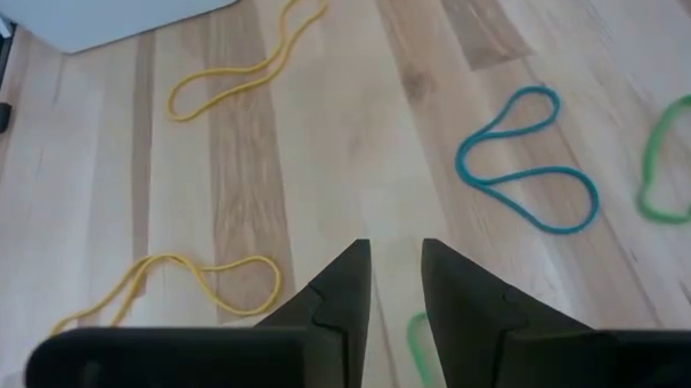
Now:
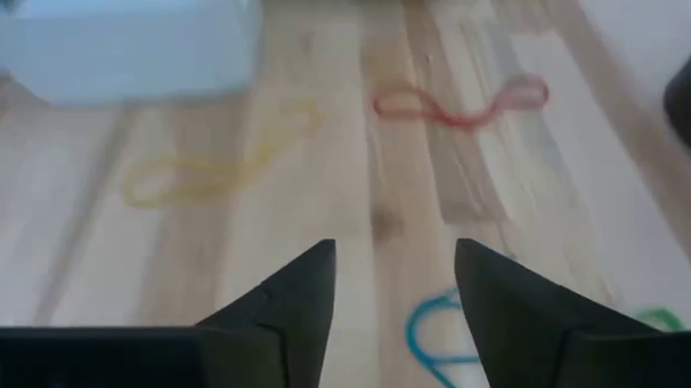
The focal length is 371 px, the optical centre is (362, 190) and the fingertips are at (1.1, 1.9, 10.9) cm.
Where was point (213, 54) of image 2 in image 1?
out of view
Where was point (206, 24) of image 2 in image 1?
out of view
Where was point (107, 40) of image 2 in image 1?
out of view
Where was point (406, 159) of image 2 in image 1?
[423, 21]
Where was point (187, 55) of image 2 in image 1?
out of view
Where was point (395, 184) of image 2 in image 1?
[417, 47]
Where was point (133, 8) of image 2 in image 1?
out of view
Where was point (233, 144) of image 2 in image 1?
[252, 45]
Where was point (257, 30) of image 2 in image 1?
out of view
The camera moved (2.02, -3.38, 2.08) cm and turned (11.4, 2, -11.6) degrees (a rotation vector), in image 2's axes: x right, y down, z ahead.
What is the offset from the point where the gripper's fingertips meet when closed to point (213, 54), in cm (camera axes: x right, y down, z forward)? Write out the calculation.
Match in image 1: out of view, so can't triangulate
Depth ~ 26.0 cm
Right of the camera = (x - centre x) * depth / focal length = (213 - 362) * 26.0 / 371 = -10.4 cm
Down from the camera = (y - centre y) * depth / focal length = (54 - 190) * 26.0 / 371 = -9.5 cm
Offset = (right, down, depth) - fingertips = (-10.4, -9.5, 26.0) - (1.1, 1.9, 10.9) = (-11.5, -11.4, 15.1) cm
Between the fingers? no
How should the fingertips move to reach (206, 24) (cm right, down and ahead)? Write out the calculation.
Match in image 1: out of view, so can't triangulate
Depth ~ 24.0 cm
Right of the camera = (x - centre x) * depth / focal length = (206 - 362) * 24.0 / 371 = -10.1 cm
Down from the camera = (y - centre y) * depth / focal length = (24 - 190) * 24.0 / 371 = -10.7 cm
Offset = (right, down, depth) - fingertips = (-10.1, -10.7, 24.0) - (1.1, 1.9, 10.9) = (-11.2, -12.6, 13.1) cm
Between the fingers? no
